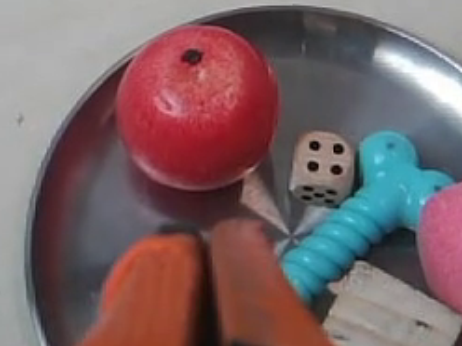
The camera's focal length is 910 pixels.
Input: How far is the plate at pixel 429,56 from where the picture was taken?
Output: 50.2 centimeters
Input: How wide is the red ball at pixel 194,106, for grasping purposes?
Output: 7.9 centimeters
